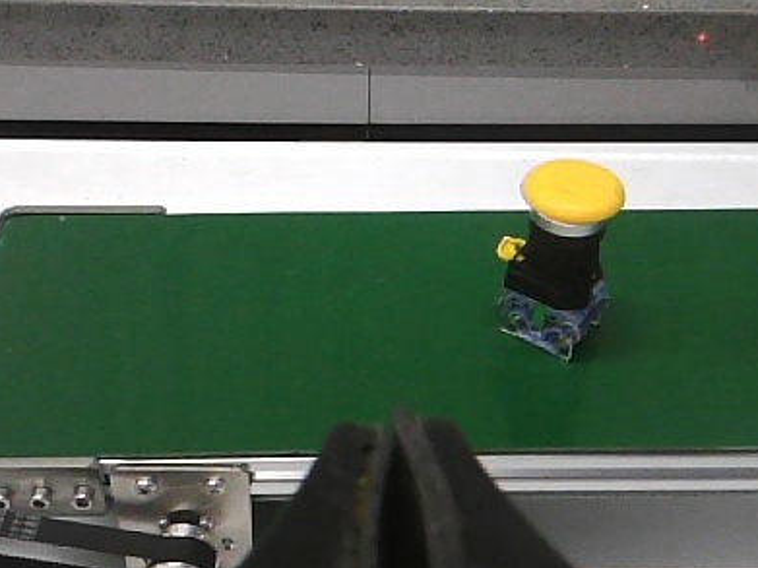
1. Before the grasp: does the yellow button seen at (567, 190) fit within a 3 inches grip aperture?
yes
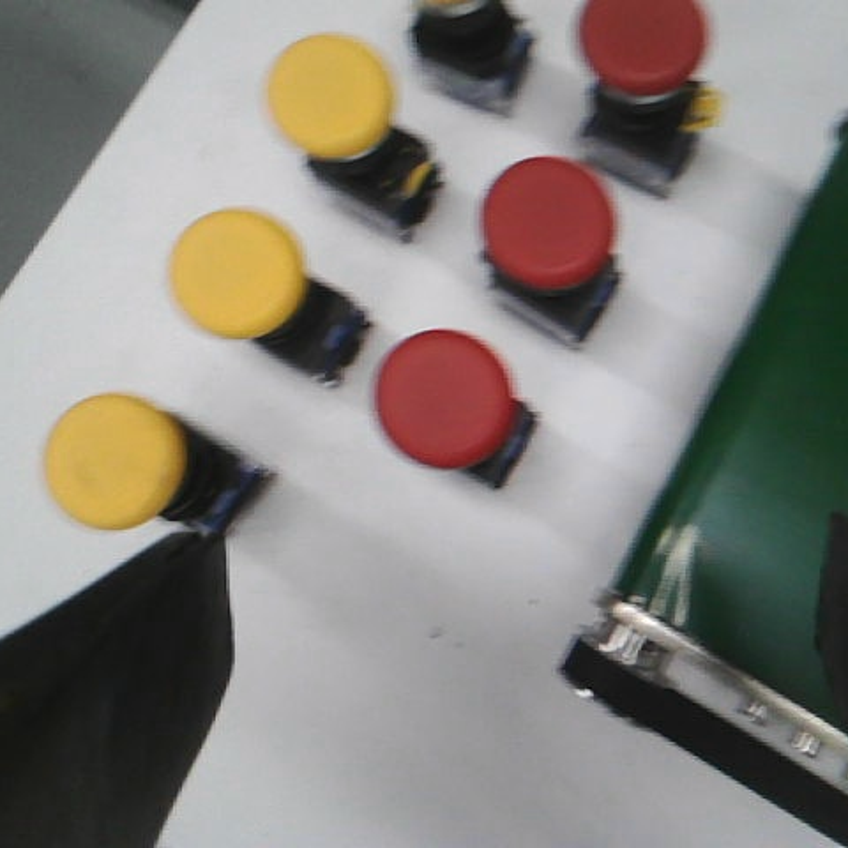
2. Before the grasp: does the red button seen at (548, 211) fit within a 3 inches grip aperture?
yes
